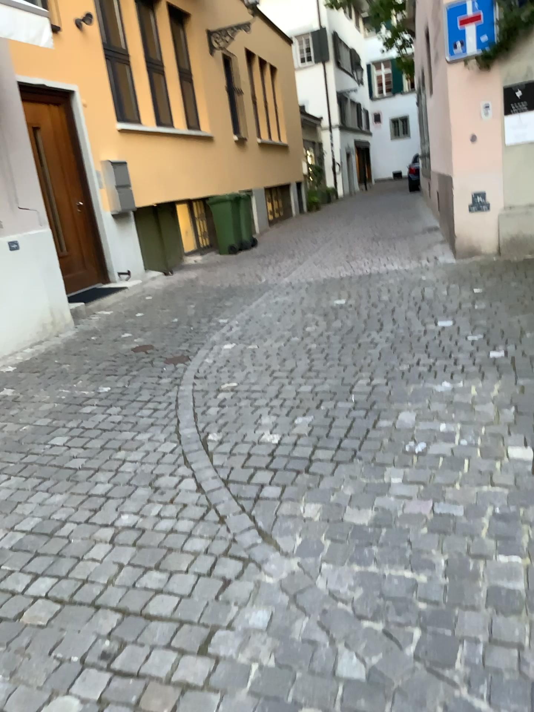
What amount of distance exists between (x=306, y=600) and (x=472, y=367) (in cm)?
210

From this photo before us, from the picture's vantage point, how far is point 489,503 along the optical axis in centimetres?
226

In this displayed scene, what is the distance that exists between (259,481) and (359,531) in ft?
1.97

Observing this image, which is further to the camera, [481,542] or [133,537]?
[133,537]

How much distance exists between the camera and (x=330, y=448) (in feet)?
9.42

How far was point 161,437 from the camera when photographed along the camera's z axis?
3262 mm

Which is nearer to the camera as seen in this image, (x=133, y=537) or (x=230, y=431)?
(x=133, y=537)

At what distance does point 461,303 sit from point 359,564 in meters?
3.31

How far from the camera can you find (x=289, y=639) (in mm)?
1756

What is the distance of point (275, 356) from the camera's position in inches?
170

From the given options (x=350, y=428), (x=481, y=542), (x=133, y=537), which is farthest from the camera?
(x=350, y=428)

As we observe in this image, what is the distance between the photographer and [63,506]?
2.64m

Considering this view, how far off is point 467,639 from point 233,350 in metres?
3.11

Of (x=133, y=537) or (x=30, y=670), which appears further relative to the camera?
(x=133, y=537)

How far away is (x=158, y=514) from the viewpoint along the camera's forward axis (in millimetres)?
2502

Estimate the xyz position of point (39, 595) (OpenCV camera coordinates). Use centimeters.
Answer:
(-79, 86, 207)

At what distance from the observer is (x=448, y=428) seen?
2.88 meters

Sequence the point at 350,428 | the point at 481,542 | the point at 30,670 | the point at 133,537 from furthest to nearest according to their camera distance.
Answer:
the point at 350,428, the point at 133,537, the point at 481,542, the point at 30,670

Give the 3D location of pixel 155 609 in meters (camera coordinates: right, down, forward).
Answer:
(-0.36, 0.86, 1.94)

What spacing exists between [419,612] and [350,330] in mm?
3005

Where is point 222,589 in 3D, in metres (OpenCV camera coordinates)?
(-0.15, 0.82, 2.01)

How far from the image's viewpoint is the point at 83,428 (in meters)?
3.49

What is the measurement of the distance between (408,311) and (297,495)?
109 inches
